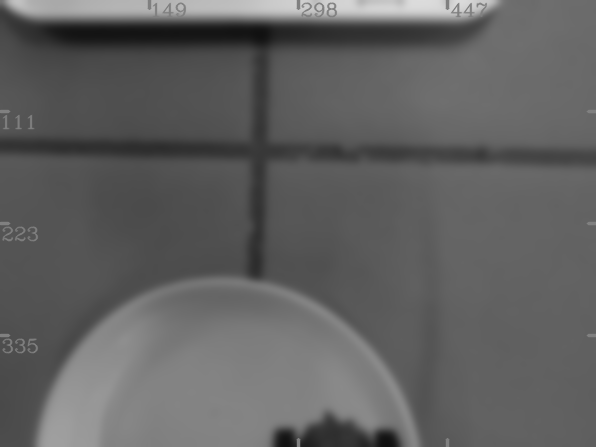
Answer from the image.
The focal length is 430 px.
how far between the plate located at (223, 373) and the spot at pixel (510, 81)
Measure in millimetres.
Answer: Approx. 233 mm
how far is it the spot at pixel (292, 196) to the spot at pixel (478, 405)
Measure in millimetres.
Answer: Approx. 156 mm
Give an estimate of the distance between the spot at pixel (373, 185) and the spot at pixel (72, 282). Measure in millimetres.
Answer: Approx. 187 mm
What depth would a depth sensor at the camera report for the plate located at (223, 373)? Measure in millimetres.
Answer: Approx. 246 mm
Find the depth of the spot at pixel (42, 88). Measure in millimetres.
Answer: Approx. 264 mm
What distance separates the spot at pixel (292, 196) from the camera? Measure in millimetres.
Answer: Approx. 250 mm
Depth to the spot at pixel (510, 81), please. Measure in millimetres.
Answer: Approx. 245 mm
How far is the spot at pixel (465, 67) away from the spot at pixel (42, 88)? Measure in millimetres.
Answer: Approx. 254 mm
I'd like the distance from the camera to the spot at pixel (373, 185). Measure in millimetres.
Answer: Approx. 247 mm
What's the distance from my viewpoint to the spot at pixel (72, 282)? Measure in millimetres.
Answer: Approx. 257 mm
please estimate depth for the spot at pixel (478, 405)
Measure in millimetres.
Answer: Approx. 237 mm
